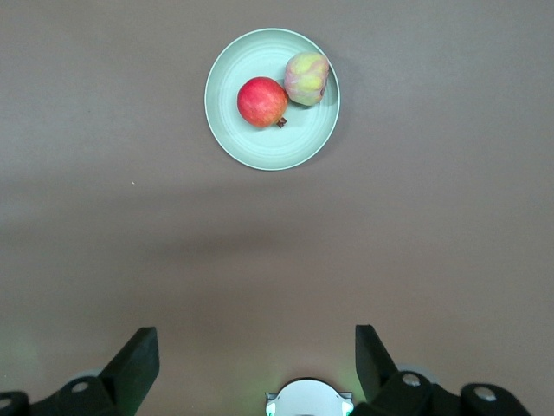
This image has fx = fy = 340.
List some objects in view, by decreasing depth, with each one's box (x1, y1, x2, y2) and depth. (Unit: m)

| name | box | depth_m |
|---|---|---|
| mint green plate | [204, 28, 340, 171] | 0.553 |
| red pomegranate | [237, 76, 288, 127] | 0.509 |
| green purple fruit | [284, 52, 329, 106] | 0.488 |

